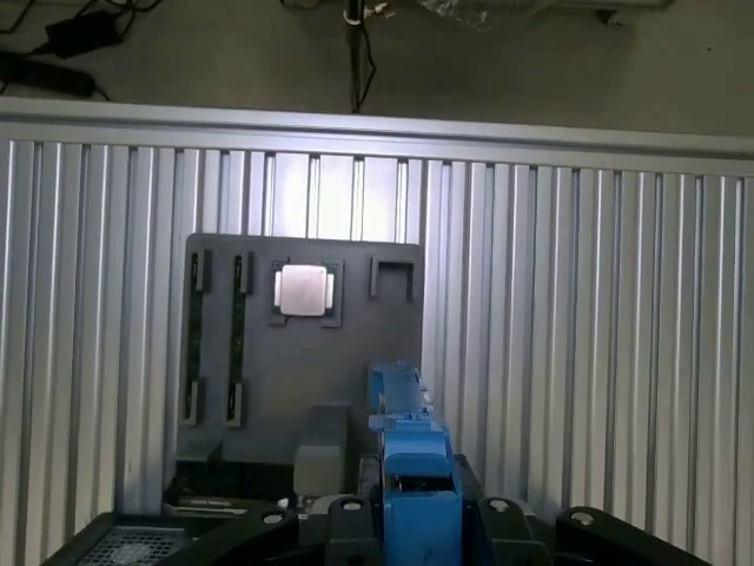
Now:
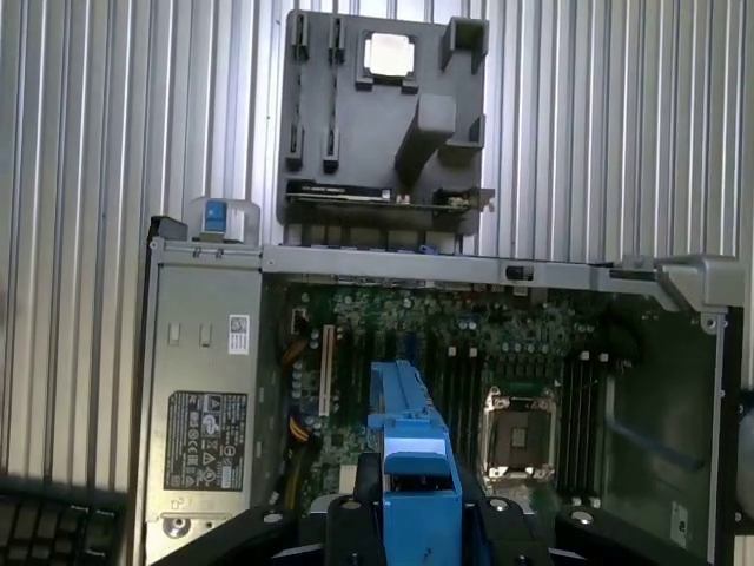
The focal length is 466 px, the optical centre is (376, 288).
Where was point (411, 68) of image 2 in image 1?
[330, 304]
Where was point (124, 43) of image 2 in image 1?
[1, 279]
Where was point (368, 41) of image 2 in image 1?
[278, 274]
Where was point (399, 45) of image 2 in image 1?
[316, 279]
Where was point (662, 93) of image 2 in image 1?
[642, 304]
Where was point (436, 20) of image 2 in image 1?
[364, 237]
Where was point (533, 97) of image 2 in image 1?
[483, 318]
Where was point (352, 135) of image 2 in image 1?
[263, 382]
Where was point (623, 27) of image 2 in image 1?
[594, 226]
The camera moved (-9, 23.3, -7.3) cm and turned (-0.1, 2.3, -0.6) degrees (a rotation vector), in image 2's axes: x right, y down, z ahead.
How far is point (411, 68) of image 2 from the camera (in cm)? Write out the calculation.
Same point in image 1: (330, 304)
Lens distortion: small
With the camera's turn undone = (330, 304) rotated by (0.1, -2.3, 0.6) degrees = (311, 303)
Parallax in y = 303 - 68 = 235 px
Pixels from centre = 303 - 288 = 15 px
Depth = (focal length × move down - pixels from centre × move ahead) / parallax = (466 × 23.3 - 15 × (-7.3)) / 235 = (10857.8 - (-109.5)) / 235 = 10967.3 / 235 = 46.7 cm
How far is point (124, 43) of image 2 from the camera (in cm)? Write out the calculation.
Same point in image 1: (1, 279)
Lens distortion: small
With the camera's turn undone = (1, 279) rotated by (0.1, -2.3, 0.6) degrees = (-31, 274)
Parallax in y = 274 - 43 = 231 px
Pixels from centre = 274 - 288 = -14 px
Depth = (focal length × move down - pixels from centre × move ahead) / parallax = (466 × 23.3 - (-14) × (-7.3)) / 231 = (10857.8 - 102.2) / 231 = 10755.6 / 231 = 46.6 cm
